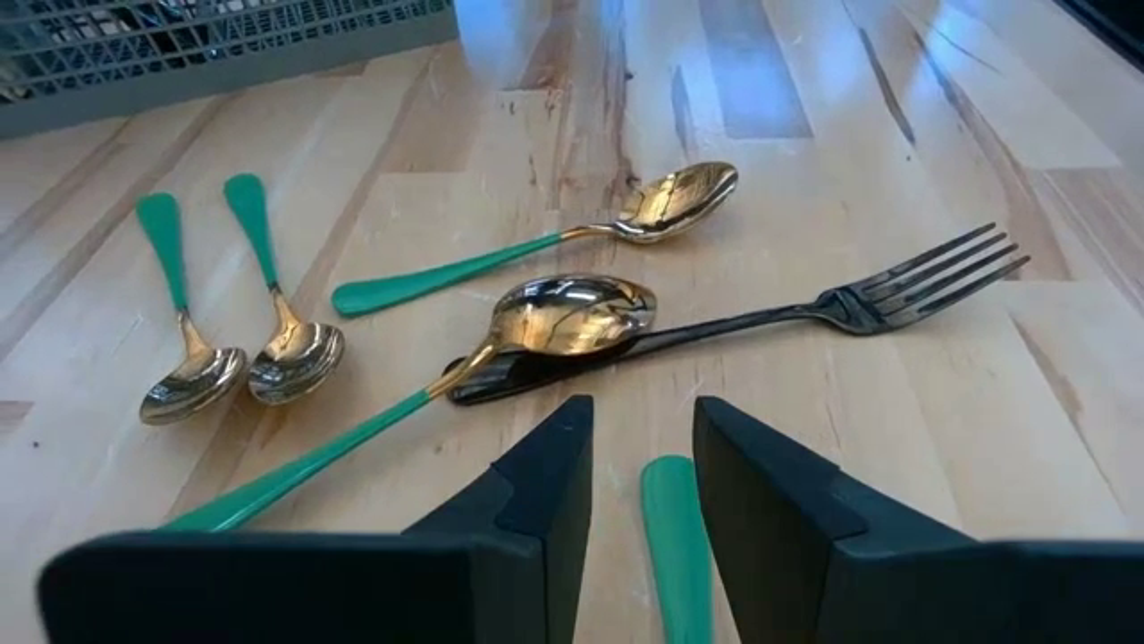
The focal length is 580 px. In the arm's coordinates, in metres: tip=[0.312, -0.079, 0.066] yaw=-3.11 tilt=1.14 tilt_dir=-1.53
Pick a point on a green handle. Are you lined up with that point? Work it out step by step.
Green handle: at (674, 548)
Going straight down, the gripper lands at: (625, 575)
Offset right in the picture ≈ 0.013 m
Offset up in the picture ≈ 0.007 m
Picture right, in the arm's axes = (cos(yaw), sin(yaw)) = (cos(-3.11), sin(-3.11)) = (-1.000, -0.032)
Picture up, in the arm's axes = (-sin(yaw), cos(yaw)) = (0.032, -1.000)
Move = offset right × picture right + offset up × picture up = 0.013 × (-1.000, -0.032) + 0.007 × (0.032, -1.000) = (-0.013, -0.007) m
Target = tip + move = (0.312, -0.079) + (-0.013, -0.007) = (0.299, -0.086) m
Distance to move = √((-0.013)² + (-0.007)²) = 0.015 m
Lined up (within 0.02 m)? 0.015 < 0.02, so yes
